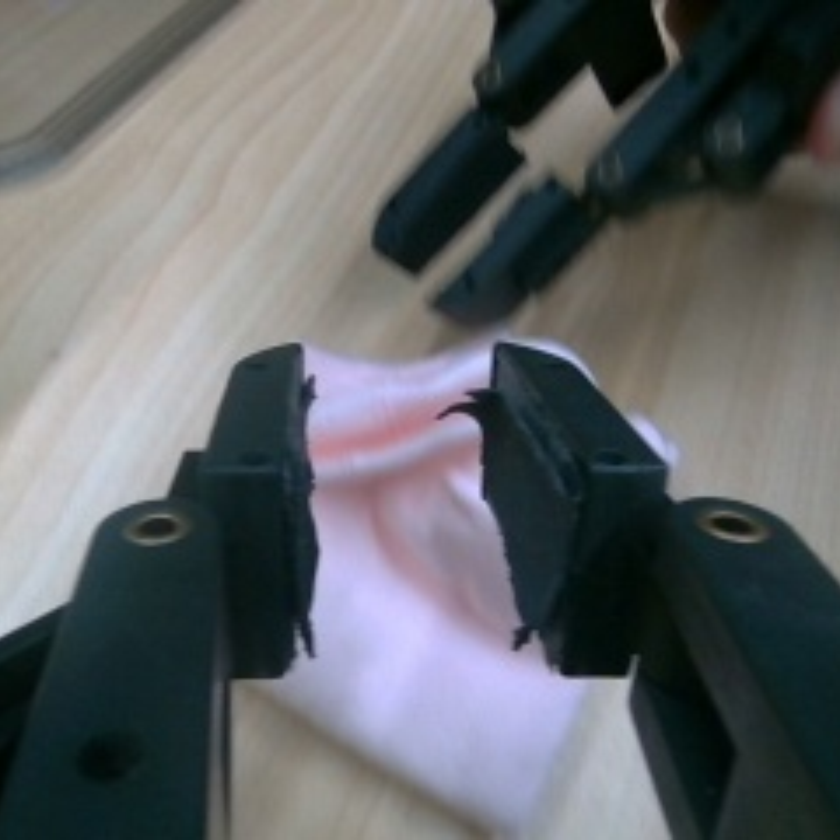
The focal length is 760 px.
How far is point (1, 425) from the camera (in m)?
0.193
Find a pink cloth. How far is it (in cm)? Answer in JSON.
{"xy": [425, 579], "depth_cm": 17.0}
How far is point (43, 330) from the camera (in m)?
0.210
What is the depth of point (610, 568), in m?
0.077
